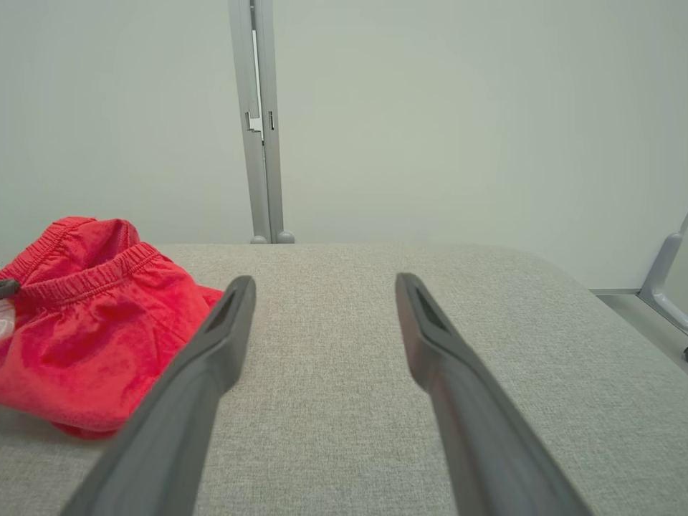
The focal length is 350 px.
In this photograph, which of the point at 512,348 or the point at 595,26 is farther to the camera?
the point at 595,26

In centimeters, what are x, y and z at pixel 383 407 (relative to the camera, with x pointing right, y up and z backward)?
(2.7, -10.1, -24.1)

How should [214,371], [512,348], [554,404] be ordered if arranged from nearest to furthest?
[214,371] < [554,404] < [512,348]

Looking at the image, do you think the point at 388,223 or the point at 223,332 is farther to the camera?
the point at 388,223

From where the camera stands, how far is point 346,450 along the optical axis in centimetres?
21.3

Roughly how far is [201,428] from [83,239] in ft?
0.782

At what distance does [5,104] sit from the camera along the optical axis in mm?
594

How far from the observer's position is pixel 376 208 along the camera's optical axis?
0.773 meters

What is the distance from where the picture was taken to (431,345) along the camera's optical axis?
0.262 ft

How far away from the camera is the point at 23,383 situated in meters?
0.179

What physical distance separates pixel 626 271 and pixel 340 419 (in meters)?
0.985

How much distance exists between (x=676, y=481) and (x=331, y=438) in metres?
0.206

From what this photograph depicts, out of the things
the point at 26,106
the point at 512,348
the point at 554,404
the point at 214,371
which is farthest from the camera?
the point at 26,106

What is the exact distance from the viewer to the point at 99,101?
0.611 metres

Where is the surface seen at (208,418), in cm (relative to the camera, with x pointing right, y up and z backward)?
(-2.7, -3.3, -6.9)

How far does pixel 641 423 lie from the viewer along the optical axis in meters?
0.248

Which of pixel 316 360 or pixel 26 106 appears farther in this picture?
pixel 26 106

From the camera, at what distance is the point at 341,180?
2.416 ft

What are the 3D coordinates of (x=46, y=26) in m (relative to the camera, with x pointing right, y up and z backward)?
(-0.519, 0.407, -0.547)

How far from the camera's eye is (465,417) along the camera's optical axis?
0.215ft

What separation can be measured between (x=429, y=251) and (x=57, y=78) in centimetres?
72.4

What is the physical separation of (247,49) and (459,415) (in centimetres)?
69.5

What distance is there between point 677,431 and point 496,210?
0.609 m
